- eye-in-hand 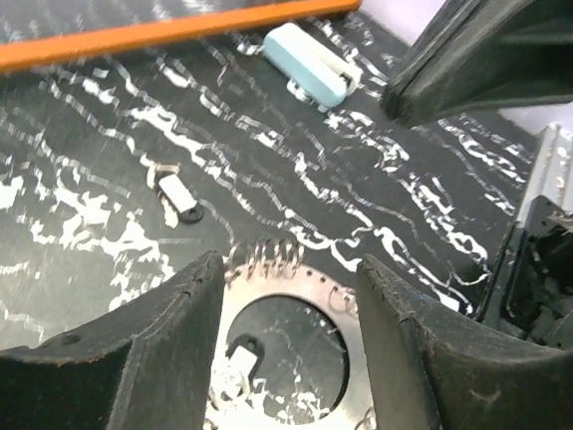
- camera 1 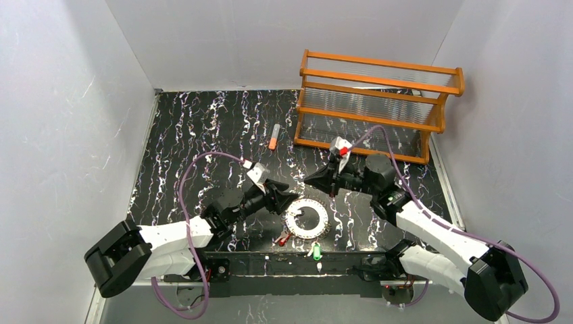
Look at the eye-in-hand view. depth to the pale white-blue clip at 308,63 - 44.1cm.
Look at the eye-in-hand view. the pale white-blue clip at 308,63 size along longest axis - 10.5cm.
